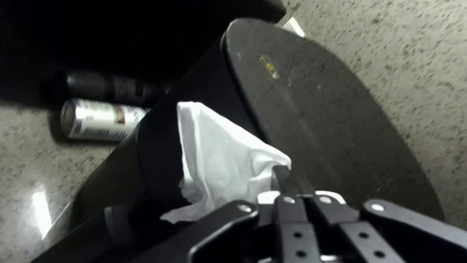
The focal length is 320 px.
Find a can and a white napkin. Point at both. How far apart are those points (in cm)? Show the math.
Can: pixel (94, 120), depth ≈ 42.5 cm
White napkin: pixel (229, 160), depth ≈ 17.1 cm
Offset in the image plane ≈ 18.9 cm
Depth offset = 42.5 - 17.1 = 25.4 cm
Total distance = √(offset in the image plane² + depth offset²) = √(18.9² + 25.4²) = 31.7 cm
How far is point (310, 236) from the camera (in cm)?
9.3
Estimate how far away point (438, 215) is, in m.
0.325
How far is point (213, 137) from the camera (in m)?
0.173
